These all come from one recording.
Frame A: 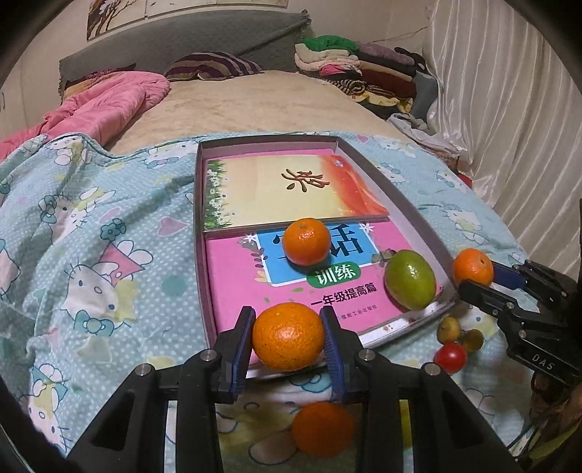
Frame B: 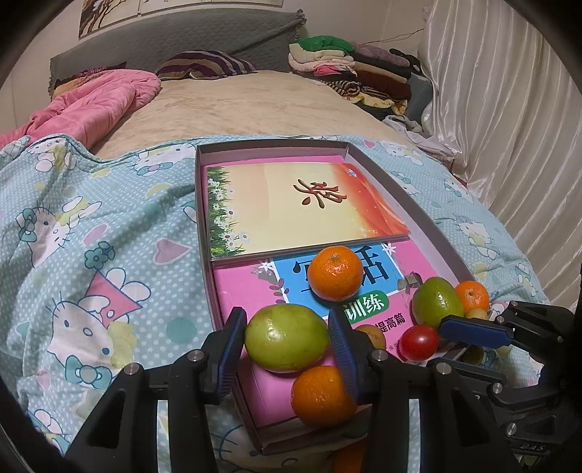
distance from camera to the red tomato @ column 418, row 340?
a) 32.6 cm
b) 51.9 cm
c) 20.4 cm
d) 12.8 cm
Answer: d) 12.8 cm
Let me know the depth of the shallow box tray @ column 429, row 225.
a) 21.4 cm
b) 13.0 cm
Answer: a) 21.4 cm
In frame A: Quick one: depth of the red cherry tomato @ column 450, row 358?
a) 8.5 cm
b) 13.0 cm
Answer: b) 13.0 cm
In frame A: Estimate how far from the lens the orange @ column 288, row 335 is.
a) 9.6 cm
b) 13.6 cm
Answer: a) 9.6 cm
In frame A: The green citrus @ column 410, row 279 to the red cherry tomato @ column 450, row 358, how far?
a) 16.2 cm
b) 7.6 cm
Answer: b) 7.6 cm
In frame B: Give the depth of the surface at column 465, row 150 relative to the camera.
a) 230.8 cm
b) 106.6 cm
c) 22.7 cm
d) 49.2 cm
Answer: b) 106.6 cm
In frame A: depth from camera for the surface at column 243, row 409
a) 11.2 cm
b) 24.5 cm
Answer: a) 11.2 cm
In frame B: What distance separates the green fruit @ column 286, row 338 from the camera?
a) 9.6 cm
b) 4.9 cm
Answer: a) 9.6 cm
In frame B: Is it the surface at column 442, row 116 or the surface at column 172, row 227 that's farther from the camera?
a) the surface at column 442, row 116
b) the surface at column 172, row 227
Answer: a) the surface at column 442, row 116
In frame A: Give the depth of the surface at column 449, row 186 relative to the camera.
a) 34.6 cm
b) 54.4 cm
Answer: a) 34.6 cm
